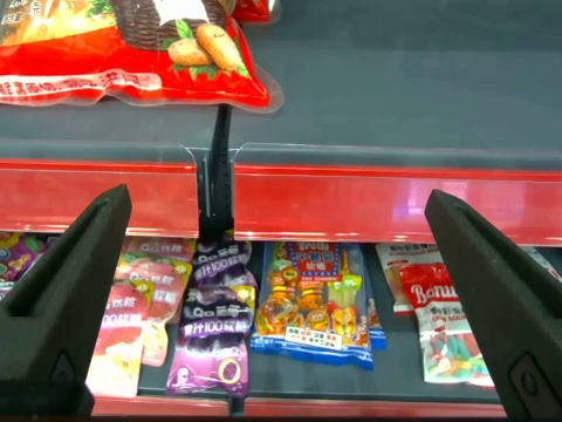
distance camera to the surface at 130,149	0.209 meters.
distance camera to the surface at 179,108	0.236 meters.
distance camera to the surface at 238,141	0.218 meters.
